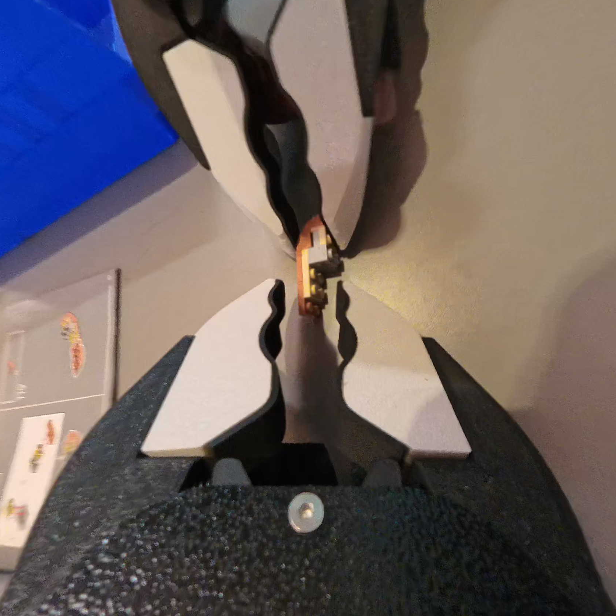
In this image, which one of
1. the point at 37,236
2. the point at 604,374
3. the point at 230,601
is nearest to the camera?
the point at 230,601

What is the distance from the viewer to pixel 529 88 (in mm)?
136

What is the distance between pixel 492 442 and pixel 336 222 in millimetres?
98

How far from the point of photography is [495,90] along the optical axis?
0.142m

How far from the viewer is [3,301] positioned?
0.260m

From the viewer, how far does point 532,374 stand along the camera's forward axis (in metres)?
0.115

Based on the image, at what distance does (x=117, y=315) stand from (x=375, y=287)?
0.176m

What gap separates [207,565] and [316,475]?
0.339 ft

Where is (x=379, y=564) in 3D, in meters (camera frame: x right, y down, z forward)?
(0.011, 0.037, 0.043)

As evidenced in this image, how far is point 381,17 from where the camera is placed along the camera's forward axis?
9.1cm

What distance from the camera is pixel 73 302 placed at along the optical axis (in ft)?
0.731

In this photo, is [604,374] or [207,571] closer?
[207,571]

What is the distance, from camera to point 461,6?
157 mm

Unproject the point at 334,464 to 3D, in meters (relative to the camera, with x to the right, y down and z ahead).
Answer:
(0.012, 0.072, 0.135)

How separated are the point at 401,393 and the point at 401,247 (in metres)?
0.089

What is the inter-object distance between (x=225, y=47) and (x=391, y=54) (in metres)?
0.099

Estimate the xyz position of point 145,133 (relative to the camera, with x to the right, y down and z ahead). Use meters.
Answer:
(-0.110, -0.119, 0.203)

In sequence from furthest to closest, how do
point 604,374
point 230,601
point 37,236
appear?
point 37,236, point 604,374, point 230,601

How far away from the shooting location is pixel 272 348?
0.104 m

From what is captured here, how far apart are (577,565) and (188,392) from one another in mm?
80

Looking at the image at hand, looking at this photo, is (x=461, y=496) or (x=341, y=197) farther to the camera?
(x=341, y=197)

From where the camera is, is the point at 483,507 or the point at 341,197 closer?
the point at 483,507

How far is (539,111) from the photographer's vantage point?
13.3 centimetres
